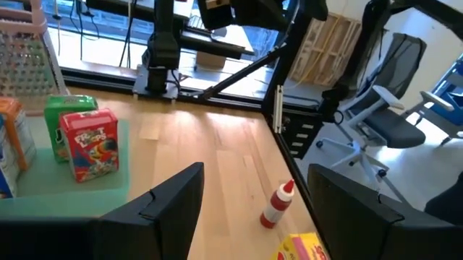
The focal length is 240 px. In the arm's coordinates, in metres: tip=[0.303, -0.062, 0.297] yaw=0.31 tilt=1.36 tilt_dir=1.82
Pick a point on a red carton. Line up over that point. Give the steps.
Red carton: pixel (90, 145)
Where the gripper would land: below the image
Error right in the image ≈ -0.197 m
Error up in the image ≈ 0.229 m
Image right, in the arm's axes = (cos(yaw), sin(yaw)) = (cos(0.31), sin(0.31)) = (0.952, 0.305)
Image up, in the arm's axes = (-sin(yaw), cos(yaw)) = (-0.305, 0.952)
Move = error right × image right + error up × image up = -0.197 × (0.952, 0.305) + 0.229 × (-0.305, 0.952) = (-0.257, 0.158) m
Goal = tip + move = (0.303, -0.062) + (-0.257, 0.158) = (0.046, 0.096) m
Distance to move = √((-0.257)² + 0.158²) = 0.302 m
Lined up already (within 0.02 m)? 0.302 ≥ 0.02, so no
